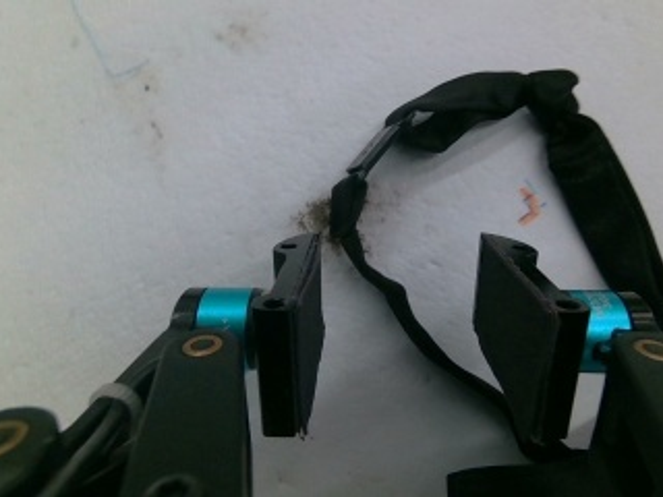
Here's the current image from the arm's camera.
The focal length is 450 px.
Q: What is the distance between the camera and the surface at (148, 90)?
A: 5.8in.
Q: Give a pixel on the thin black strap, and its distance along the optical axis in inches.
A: (405, 311), 4.8in
